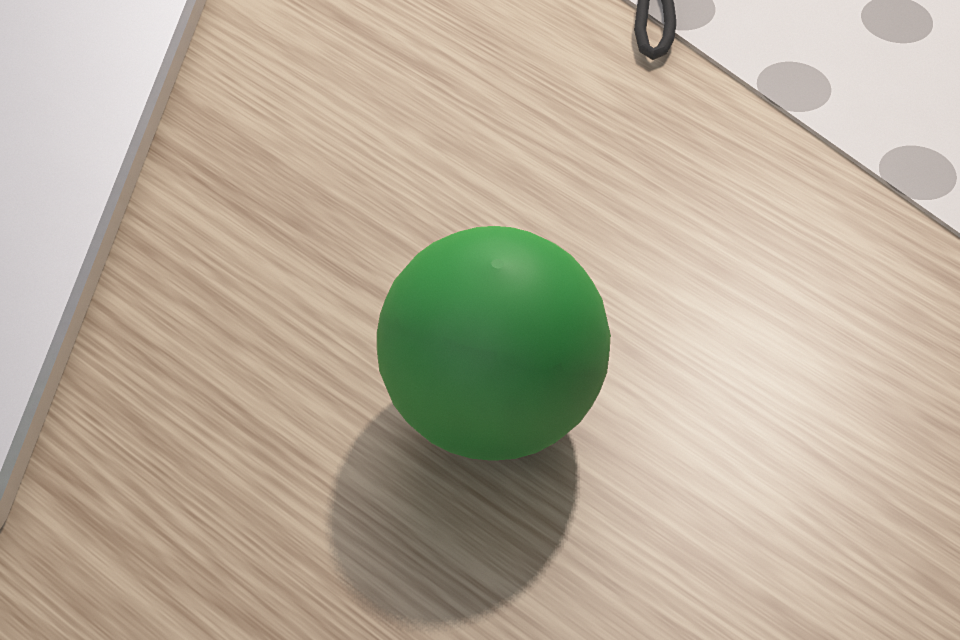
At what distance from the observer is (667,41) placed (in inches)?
22.81

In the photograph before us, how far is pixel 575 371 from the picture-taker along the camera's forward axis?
1.473 ft

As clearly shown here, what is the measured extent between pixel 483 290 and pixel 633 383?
0.235 feet

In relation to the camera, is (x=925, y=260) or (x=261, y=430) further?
(x=925, y=260)

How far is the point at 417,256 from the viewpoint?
1.520 ft

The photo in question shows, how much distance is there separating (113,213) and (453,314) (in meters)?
0.123

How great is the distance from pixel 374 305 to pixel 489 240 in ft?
0.224

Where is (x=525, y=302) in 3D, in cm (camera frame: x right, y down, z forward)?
(1.0, -0.4, 44.3)

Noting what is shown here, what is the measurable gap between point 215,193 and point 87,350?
64 millimetres

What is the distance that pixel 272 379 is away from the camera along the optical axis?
0.496 metres

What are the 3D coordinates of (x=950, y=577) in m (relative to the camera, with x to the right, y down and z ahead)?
(0.113, 0.062, 0.462)

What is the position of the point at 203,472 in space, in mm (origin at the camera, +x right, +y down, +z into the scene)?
(-68, 38, 476)

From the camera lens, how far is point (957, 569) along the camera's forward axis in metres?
0.464

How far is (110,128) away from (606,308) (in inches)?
5.79

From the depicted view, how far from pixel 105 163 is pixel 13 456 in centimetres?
10.0

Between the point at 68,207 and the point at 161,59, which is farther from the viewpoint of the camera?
the point at 161,59

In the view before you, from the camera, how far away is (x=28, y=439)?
1.548 feet

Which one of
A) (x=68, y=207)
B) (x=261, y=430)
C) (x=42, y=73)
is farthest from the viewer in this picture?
(x=42, y=73)

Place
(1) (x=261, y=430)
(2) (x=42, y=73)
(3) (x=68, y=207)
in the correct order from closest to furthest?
(1) (x=261, y=430), (3) (x=68, y=207), (2) (x=42, y=73)

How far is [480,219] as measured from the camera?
53.6cm

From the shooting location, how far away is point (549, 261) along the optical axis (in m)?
0.453

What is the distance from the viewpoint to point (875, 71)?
0.579 meters

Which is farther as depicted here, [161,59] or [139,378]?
[161,59]
